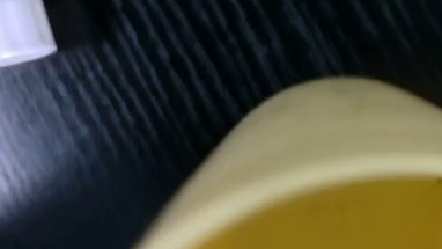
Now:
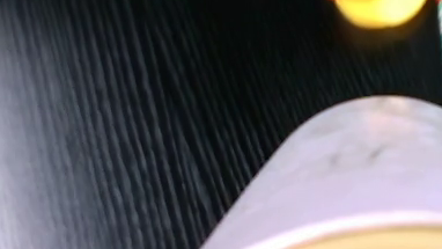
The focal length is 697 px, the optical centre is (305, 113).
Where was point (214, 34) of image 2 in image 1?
out of view
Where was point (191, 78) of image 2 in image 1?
out of view
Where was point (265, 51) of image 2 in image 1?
out of view
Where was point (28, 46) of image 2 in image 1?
out of view
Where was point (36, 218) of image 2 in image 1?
out of view
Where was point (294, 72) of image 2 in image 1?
out of view
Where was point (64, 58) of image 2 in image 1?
out of view
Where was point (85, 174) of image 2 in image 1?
out of view
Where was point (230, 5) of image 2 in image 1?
out of view
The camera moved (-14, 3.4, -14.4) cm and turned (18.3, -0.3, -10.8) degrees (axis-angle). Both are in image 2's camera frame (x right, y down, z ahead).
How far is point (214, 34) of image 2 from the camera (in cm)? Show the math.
In image 1: out of view, so can't triangulate
Depth ≈ 33.7 cm
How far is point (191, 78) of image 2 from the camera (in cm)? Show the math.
In image 1: out of view, so can't triangulate
Depth ≈ 33.2 cm
